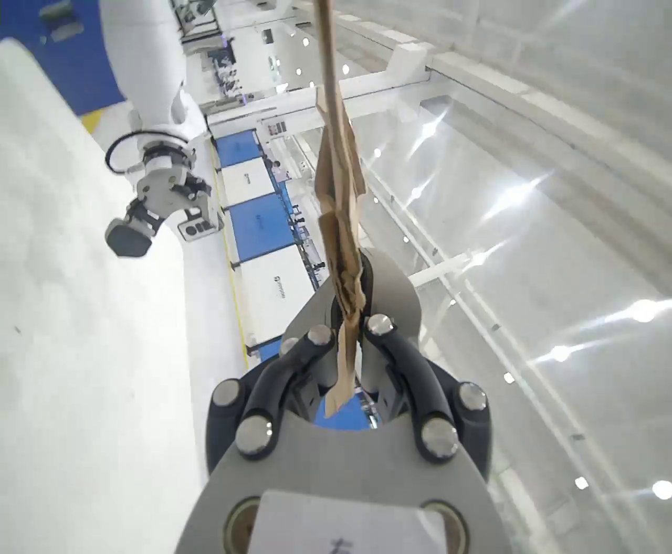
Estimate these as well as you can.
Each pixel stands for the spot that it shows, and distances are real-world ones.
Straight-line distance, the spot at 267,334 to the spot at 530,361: 12.2 feet.
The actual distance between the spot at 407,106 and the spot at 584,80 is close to 8.5 feet.
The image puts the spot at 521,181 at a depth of 10.5 feet.
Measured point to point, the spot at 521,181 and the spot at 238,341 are 13.8 feet apart.
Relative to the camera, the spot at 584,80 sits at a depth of 8.3 feet.
